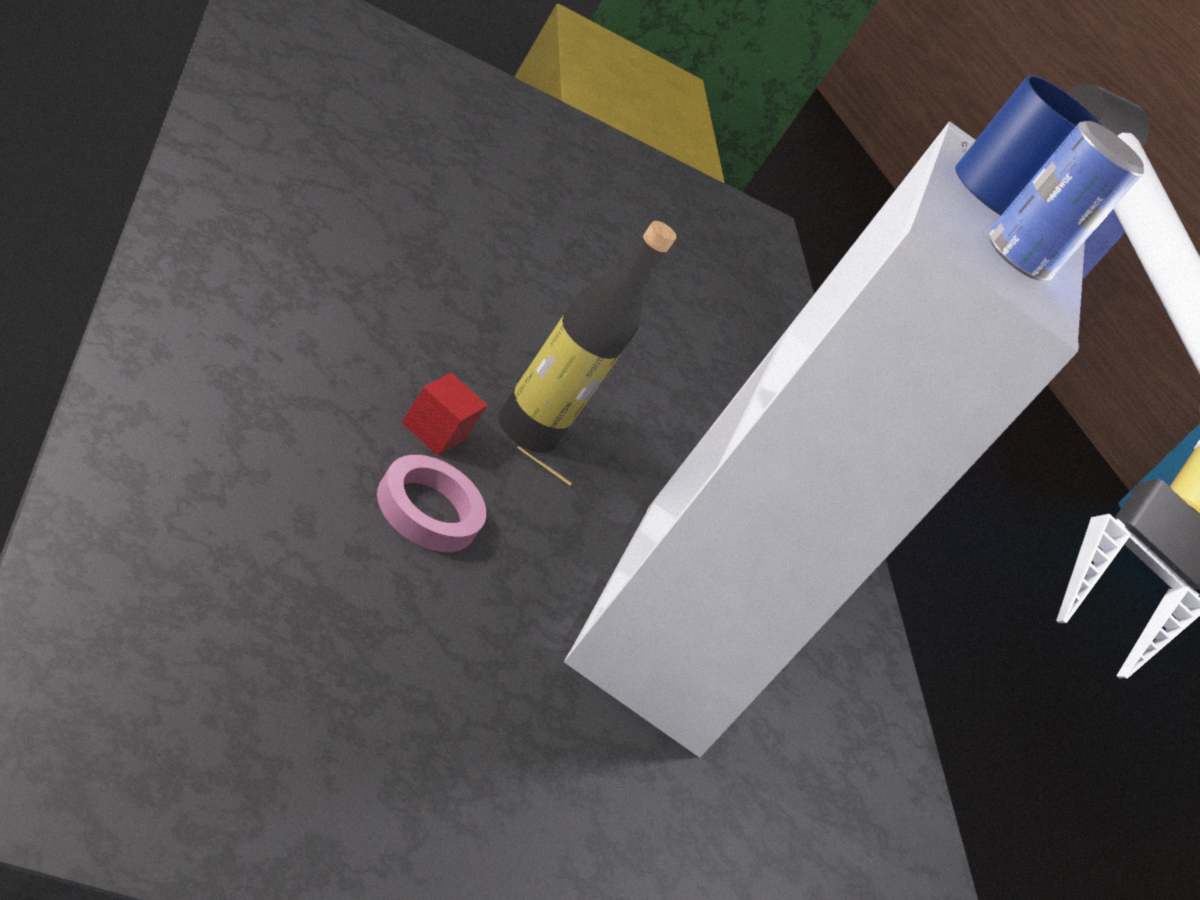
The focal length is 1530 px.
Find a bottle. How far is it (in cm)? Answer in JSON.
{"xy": [582, 348], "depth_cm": 165.1}
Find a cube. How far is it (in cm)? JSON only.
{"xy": [444, 413], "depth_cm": 161.7}
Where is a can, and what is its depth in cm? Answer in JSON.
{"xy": [1066, 201], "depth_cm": 123.6}
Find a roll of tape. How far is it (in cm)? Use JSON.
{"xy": [422, 523], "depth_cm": 150.9}
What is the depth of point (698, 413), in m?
1.990
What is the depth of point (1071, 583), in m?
1.593
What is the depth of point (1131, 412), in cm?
431.5
